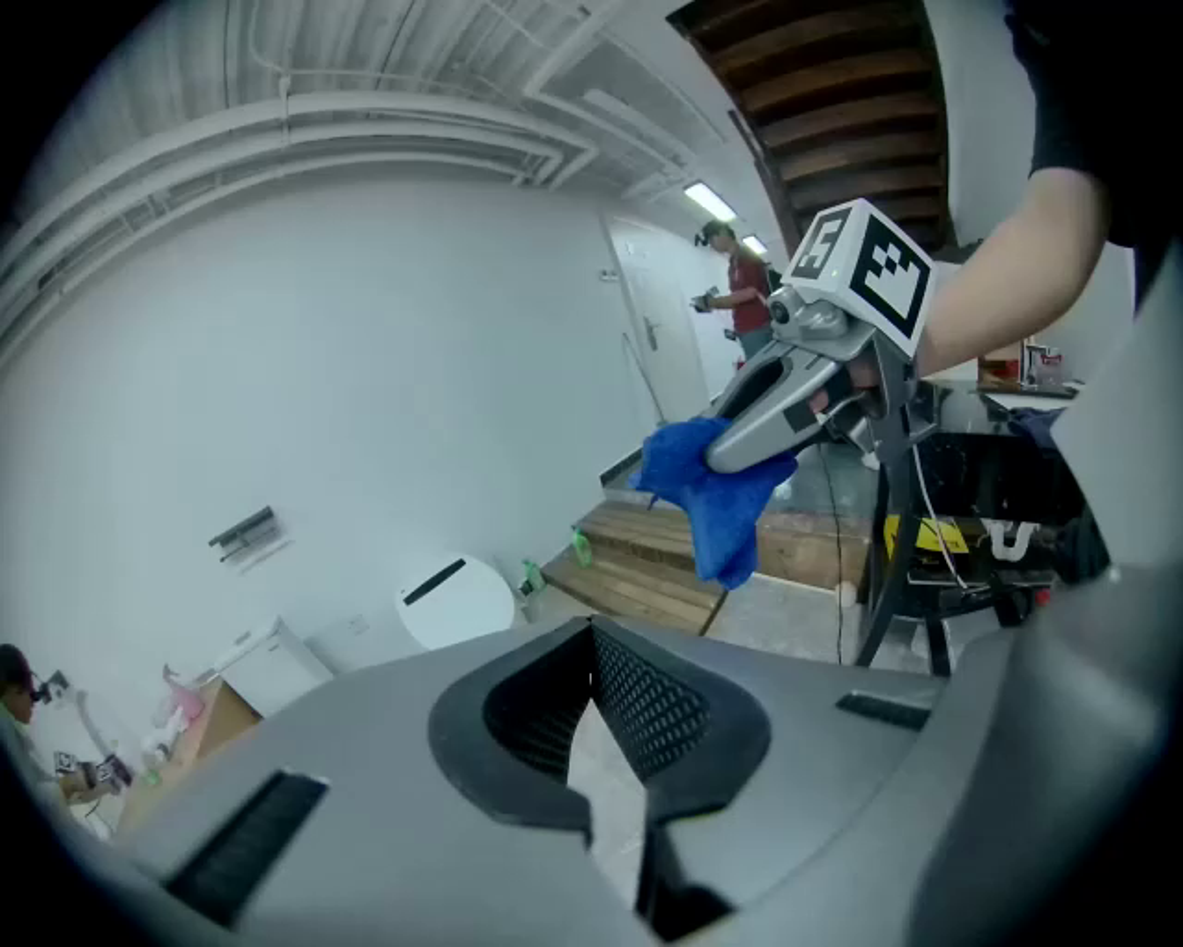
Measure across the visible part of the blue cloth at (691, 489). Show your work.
Actual size ≈ 9.4 cm
Endpoints: (639, 467), (758, 518)
Size in the image = √((758 - 639)² + (518 - 467)²) = 129 px
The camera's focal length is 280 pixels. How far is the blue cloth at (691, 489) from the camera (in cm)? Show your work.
Distance from the camera = focal length · actual size / size in the image = 280 · 9.4 / 129 = 20.4 cm
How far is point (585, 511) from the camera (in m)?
1.907
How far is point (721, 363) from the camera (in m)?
3.329
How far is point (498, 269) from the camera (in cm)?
140.4
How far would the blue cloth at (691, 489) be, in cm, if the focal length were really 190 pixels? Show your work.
Distance from the camera = focal length · actual size / size in the image = 190 · 9.4 / 129 = 13.8 cm
